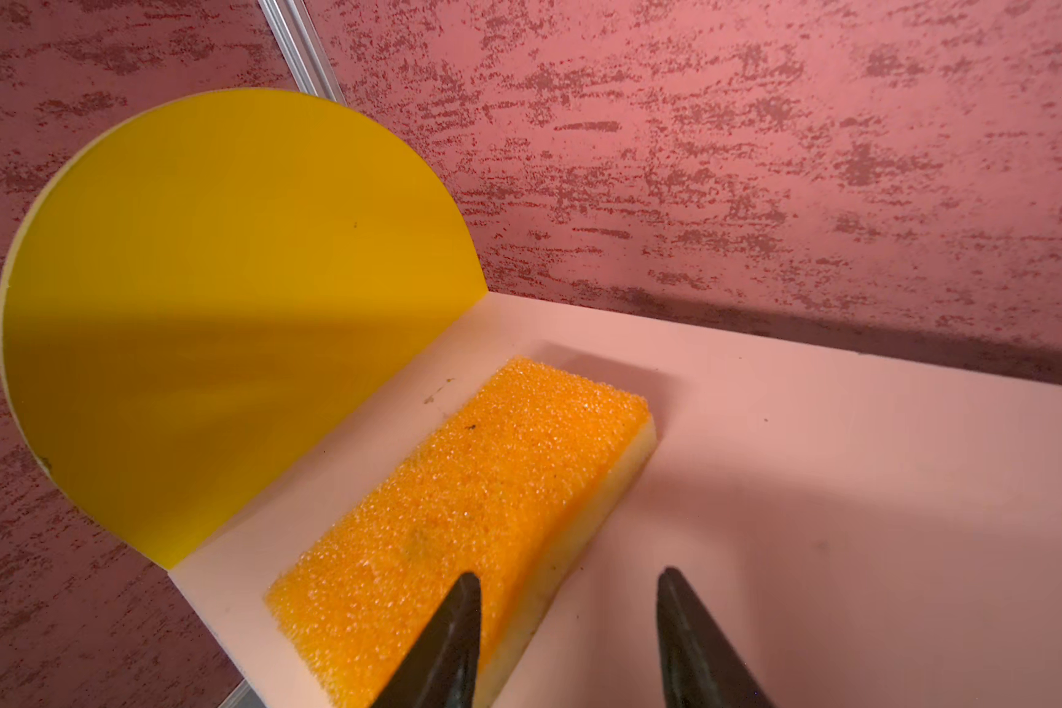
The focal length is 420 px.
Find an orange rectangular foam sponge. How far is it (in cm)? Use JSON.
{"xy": [498, 500], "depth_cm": 13.1}
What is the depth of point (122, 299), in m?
0.14
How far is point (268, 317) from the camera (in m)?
0.17
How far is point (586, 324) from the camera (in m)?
0.23
